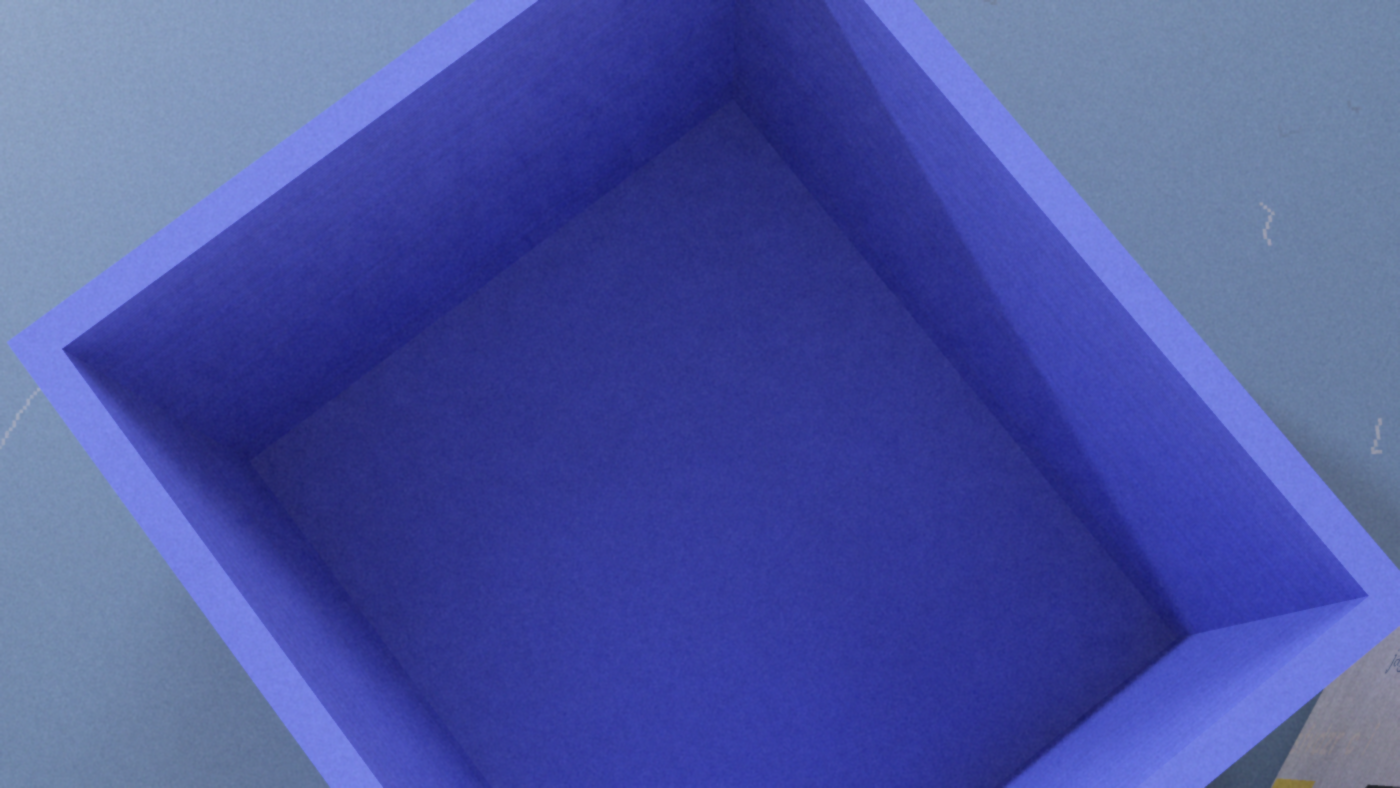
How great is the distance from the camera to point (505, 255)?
276 mm

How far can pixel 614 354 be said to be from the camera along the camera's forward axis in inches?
11.01

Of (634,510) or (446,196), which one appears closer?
(446,196)

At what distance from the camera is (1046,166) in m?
0.20

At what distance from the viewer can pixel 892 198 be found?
0.809 feet

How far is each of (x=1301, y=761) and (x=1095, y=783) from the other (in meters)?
0.07

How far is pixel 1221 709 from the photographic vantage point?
19.3 centimetres

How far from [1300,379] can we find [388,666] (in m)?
0.14

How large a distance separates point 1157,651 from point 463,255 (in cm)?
11.6

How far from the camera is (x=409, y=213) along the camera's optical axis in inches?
9.20

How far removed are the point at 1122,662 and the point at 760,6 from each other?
0.11m

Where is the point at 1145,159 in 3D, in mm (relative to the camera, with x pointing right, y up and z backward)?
(69, 36, -288)

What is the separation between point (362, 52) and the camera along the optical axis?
29.2cm

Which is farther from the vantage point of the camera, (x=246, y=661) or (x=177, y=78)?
(x=177, y=78)

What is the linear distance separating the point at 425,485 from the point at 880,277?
0.247 ft

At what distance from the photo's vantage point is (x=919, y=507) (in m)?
0.28

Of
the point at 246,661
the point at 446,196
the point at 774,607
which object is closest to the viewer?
the point at 246,661

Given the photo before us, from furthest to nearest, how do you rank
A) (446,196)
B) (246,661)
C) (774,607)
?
(774,607) > (446,196) > (246,661)

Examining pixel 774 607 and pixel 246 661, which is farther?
pixel 774 607

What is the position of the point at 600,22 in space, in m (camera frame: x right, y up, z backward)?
(-0.012, 0.045, -0.222)

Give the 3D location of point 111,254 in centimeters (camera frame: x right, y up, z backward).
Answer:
(-9.1, 2.2, -28.6)

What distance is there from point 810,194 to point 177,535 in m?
0.12

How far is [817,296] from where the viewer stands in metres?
0.28
